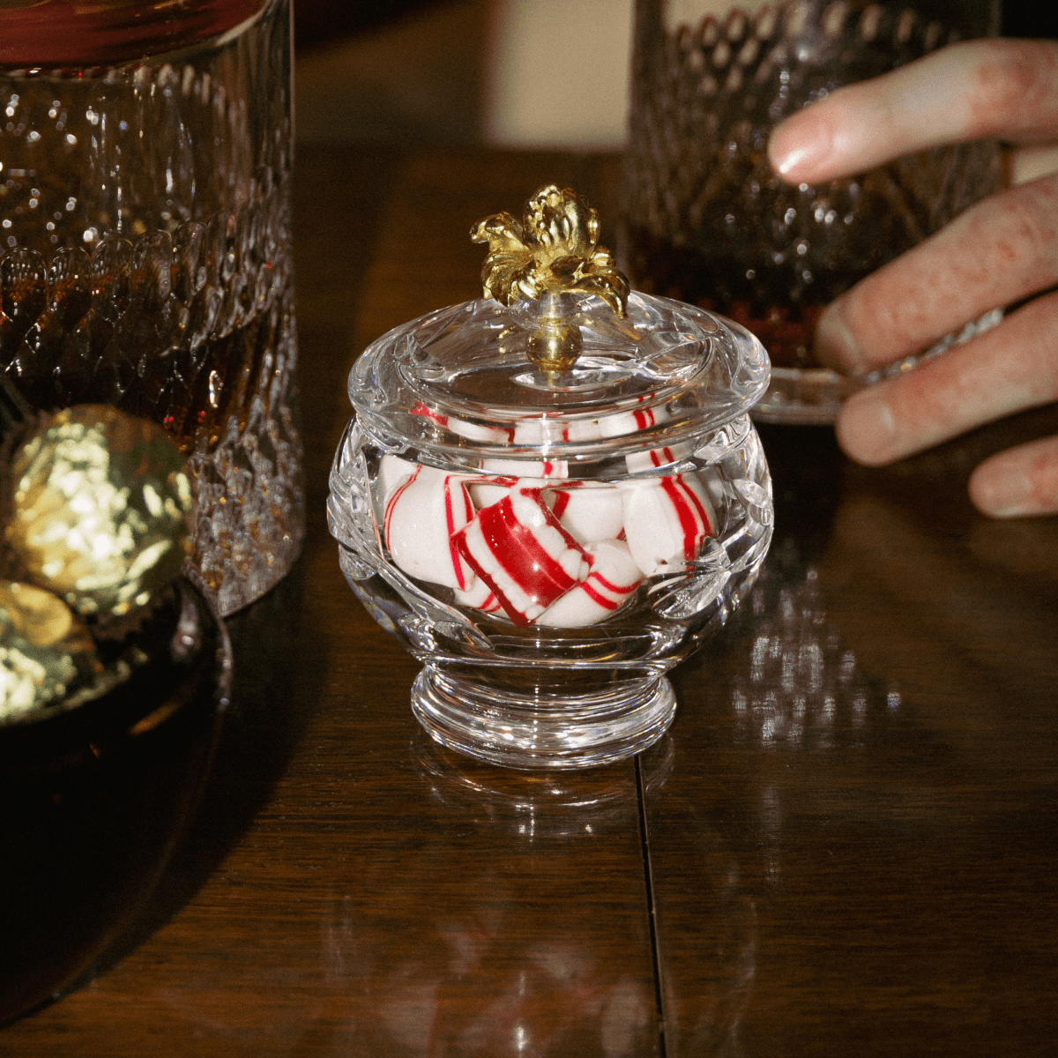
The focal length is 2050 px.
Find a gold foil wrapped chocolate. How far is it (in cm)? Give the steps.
Location: (100, 510)
Endpoints: (84, 404), (117, 615)
Size in pixels = sqrt((117 - 84)^2 + (615 - 404)^2) = 214 px
True size: about 3.1 cm
Distance from the camera = focal length * true size / size in pixels = 2050 * 3.1 / 214 = 29.7 cm
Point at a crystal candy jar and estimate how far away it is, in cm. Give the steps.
Location: (552, 509)
Endpoints: (514, 763), (582, 204)
Size in pixels = sqrt((582 - 514)^2 + (763 - 204)^2) = 563 px
True size: about 10.1 cm
Distance from the camera = focal length * true size / size in pixels = 2050 * 10.1 / 563 = 36.8 cm
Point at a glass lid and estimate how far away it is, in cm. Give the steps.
Location: (555, 353)
Endpoints: (355, 366), (762, 347)
Size in pixels = sqrt((762 - 355)^2 + (366 - 347)^2) = 407 px
True size: about 7.3 cm
Distance from the camera = focal length * true size / size in pixels = 2050 * 7.3 / 407 = 36.8 cm
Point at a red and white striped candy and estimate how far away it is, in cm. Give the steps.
Location: (523, 554)
Endpoints: (486, 507), (556, 598)
Size in pixels = sqrt((556 - 486)^2 + (598 - 507)^2) = 115 px
True size: about 2.0 cm
Distance from the camera = focal length * true size / size in pixels = 2050 * 2.0 / 115 = 35.7 cm
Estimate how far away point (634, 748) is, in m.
0.384
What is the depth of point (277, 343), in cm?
43.3
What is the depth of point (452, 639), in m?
0.373
